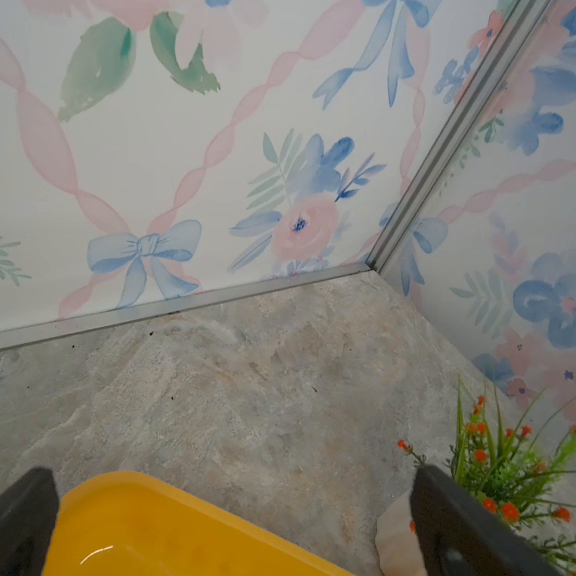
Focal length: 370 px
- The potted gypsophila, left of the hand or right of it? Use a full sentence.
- Relative to the gripper, the potted gypsophila is on the right.
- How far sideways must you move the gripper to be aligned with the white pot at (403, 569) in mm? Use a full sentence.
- With respect to the gripper tips, the lateral displacement of the white pot is 144mm to the right.
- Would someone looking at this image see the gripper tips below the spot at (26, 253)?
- Yes.
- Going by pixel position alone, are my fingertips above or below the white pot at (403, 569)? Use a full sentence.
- The fingertips appear above the white pot at (403, 569) in the photo.
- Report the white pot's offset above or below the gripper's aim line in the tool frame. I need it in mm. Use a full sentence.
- The up/down offset of the white pot from the tool axis, in the gripper's own frame, is 269mm down.
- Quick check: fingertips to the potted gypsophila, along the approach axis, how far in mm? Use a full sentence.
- Only counting the approach direction, the potted gypsophila is forward of the fingertip plane by 116mm.
